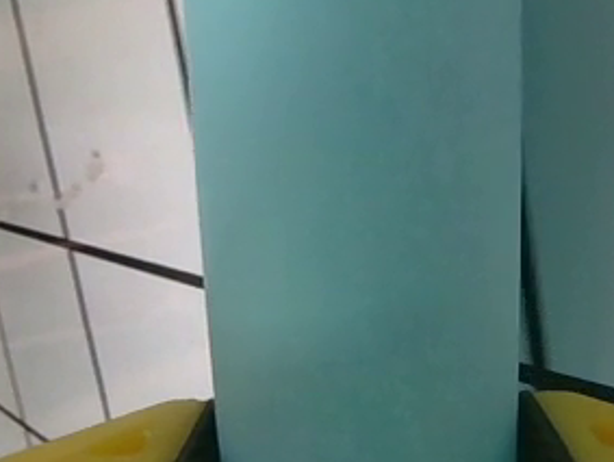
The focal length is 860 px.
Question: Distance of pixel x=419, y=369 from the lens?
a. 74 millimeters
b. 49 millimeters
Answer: a.

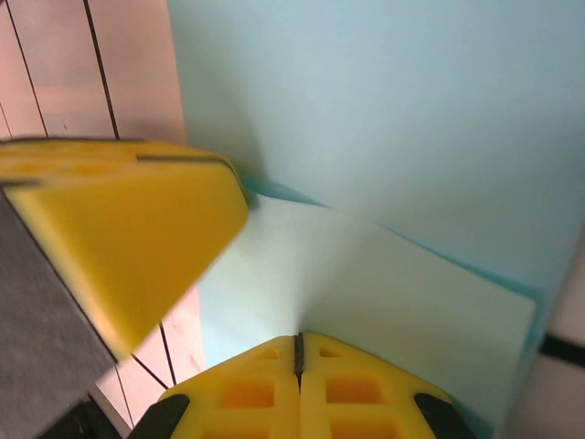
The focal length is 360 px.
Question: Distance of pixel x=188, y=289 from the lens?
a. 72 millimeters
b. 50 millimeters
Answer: a.

